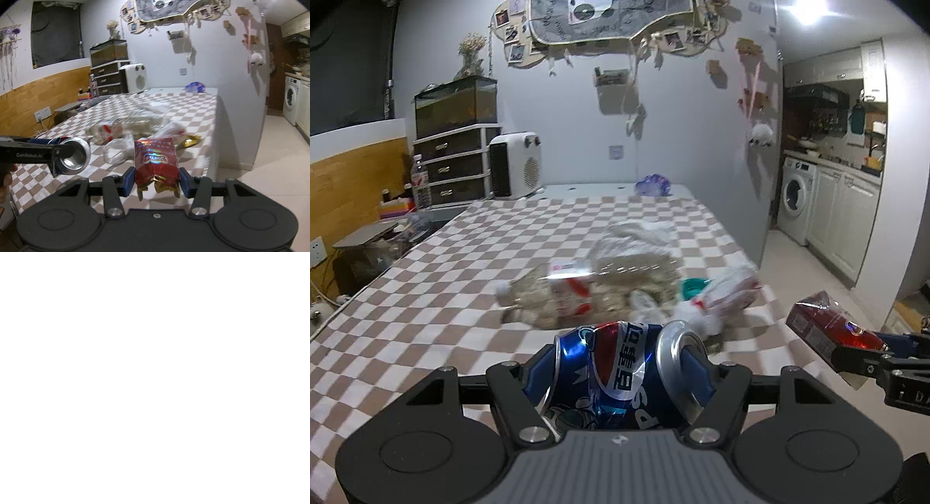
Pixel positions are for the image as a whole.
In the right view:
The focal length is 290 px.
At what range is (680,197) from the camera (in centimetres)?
83.4

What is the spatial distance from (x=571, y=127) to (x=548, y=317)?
941mm

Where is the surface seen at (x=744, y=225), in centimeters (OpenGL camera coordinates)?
(54.9, 25.4, -116.9)

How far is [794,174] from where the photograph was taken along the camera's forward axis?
7.891ft

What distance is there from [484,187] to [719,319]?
94.2cm

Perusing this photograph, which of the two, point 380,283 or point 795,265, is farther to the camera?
point 795,265

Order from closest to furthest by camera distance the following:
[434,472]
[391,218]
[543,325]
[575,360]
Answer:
[434,472] < [575,360] < [543,325] < [391,218]

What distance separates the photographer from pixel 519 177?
33.53 inches

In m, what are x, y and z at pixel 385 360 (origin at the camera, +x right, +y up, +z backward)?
(-0.295, -0.097, -0.265)

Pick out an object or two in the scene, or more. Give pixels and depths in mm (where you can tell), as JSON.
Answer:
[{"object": "worktop", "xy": [426, 279], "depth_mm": 446}, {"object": "crushed can", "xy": [616, 371]}]

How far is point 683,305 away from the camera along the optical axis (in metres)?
0.31

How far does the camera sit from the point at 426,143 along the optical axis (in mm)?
822

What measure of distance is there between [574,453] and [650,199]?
32.60 inches

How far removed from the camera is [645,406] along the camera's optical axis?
0.12m

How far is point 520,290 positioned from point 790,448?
33.2 centimetres

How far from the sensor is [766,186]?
107.1cm

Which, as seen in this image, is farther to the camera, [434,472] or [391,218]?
[391,218]

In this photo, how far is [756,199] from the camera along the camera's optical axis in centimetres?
110.5
